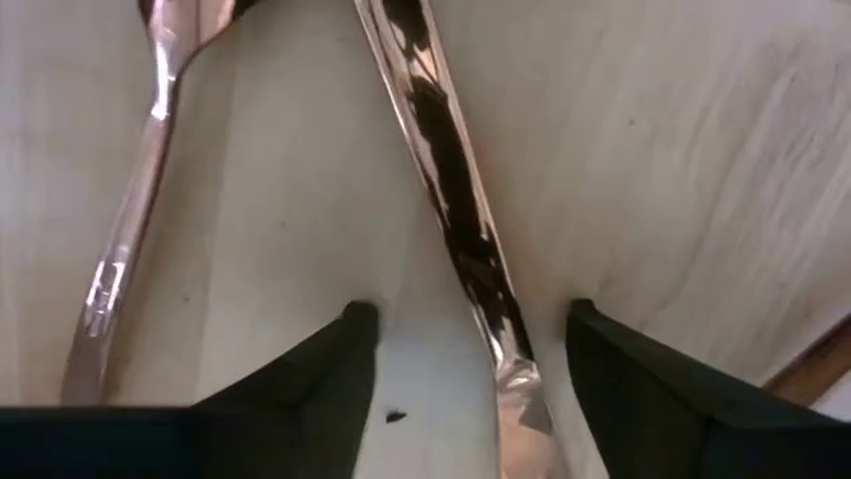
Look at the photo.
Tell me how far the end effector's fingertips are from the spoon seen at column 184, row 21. 88 mm.
